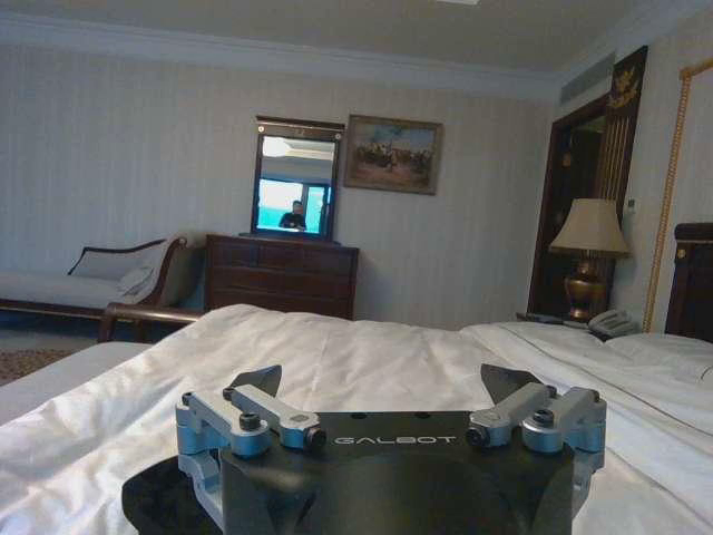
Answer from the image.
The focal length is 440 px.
Along the camera's viewing axis, pixel (22,42) is 11.4 ft out.
As for pixel (513,342) and pixel (144,120), the farther away is pixel (144,120).
In this image, the depth of pixel (621,23) is roughly 8.9 ft.
